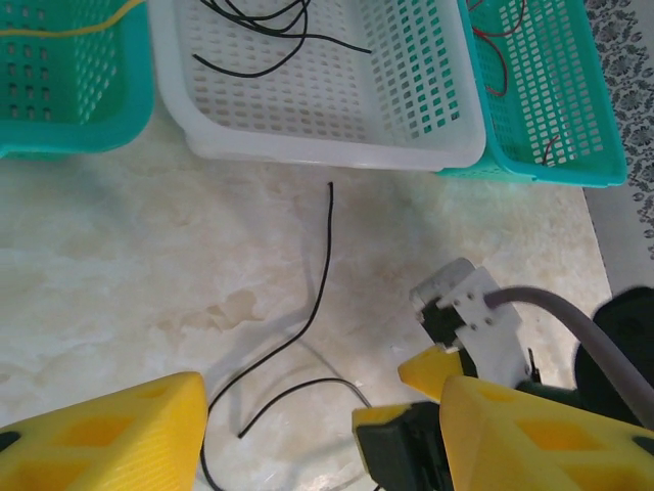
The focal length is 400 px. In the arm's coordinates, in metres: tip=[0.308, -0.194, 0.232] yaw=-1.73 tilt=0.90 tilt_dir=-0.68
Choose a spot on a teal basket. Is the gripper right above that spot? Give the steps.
Teal basket: pixel (78, 92)
Where the gripper would land: (152, 375)
Gap right in the image ≈ -0.074 m
Gap up in the image ≈ 0.181 m
Image right, in the arm's axes = (cos(yaw), sin(yaw)) = (cos(-1.73), sin(-1.73)) = (-0.159, -0.987)
Image up, in the arm's axes = (-sin(yaw), cos(yaw)) = (0.987, -0.159)
Move = gap right × image right + gap up × image up = -0.074 × (-0.159, -0.987) + 0.181 × (0.987, -0.159) = (0.190, 0.044) m
Goal = tip + move = (0.308, -0.194) + (0.190, 0.044) = (0.498, -0.150) m
Length of the move = √(0.190² + 0.044²) = 0.195 m
Lined up (within 0.02 m)? 0.195 ≥ 0.02, so no
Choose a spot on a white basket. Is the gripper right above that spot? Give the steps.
White basket: pixel (399, 106)
Where the gripper would land: (152, 375)
Gap right in the image ≈ 0.189 m
Gap up in the image ≈ 0.252 m
Image right, in the arm's axes = (cos(yaw), sin(yaw)) = (cos(-1.73), sin(-1.73)) = (-0.159, -0.987)
Image up, in the arm's axes = (-sin(yaw), cos(yaw)) = (0.987, -0.159)
Move = gap right × image right + gap up × image up = 0.189 × (-0.159, -0.987) + 0.252 × (0.987, -0.159) = (0.219, -0.227) m
Goal = tip + move = (0.308, -0.194) + (0.219, -0.227) = (0.527, -0.421) m
Length of the move = √(0.219² + (-0.227)²) = 0.315 m
Lined up (within 0.02 m)? 0.315 ≥ 0.02, so no
